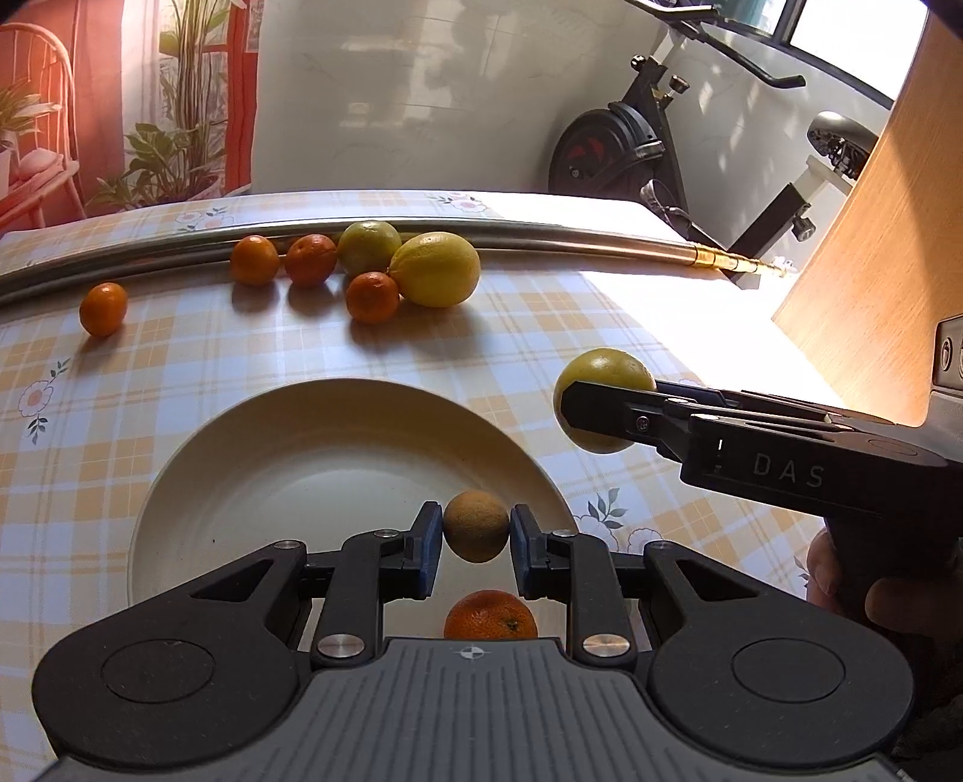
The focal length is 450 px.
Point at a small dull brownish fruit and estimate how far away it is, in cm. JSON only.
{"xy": [476, 525], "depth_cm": 13.2}
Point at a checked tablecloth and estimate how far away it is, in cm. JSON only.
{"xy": [181, 373], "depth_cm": 23.4}
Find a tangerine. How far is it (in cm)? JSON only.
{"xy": [491, 615], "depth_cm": 16.4}
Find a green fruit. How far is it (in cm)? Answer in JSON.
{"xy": [368, 245], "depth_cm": 30.1}
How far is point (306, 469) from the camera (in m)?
0.212
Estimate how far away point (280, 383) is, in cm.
24.9
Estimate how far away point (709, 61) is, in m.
0.951
